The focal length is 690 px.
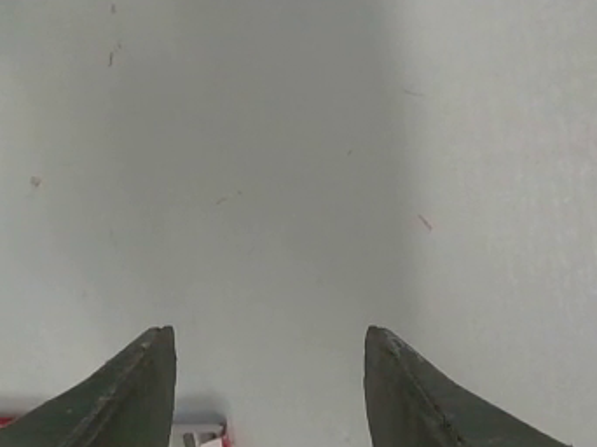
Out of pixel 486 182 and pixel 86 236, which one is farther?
pixel 86 236

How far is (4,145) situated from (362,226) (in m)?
0.14

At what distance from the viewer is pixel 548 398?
0.737 ft

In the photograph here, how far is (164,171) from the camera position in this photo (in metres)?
0.24

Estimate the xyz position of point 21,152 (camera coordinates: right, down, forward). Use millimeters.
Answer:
(-104, -26, 253)

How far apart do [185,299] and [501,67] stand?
0.13 meters

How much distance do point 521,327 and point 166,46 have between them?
14.8cm

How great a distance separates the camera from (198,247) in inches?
9.62

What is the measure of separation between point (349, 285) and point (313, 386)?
0.04m

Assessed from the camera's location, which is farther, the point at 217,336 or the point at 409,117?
the point at 217,336

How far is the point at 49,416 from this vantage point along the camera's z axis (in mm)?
91

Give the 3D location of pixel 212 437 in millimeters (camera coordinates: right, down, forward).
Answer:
(-34, 83, 260)

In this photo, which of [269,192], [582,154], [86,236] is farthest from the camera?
[86,236]

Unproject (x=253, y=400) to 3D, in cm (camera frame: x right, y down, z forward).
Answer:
(-1.7, 6.7, 25.4)

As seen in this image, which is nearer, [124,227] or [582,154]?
[582,154]

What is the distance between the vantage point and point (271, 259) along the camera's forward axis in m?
0.24

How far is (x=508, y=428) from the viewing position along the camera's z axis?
89 millimetres

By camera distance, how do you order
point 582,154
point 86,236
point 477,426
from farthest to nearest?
1. point 86,236
2. point 582,154
3. point 477,426

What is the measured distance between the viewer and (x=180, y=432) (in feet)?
0.87

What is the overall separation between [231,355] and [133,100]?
9.8cm

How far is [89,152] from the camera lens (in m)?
0.25

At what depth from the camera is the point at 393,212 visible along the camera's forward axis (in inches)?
8.79

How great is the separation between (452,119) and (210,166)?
0.268 feet
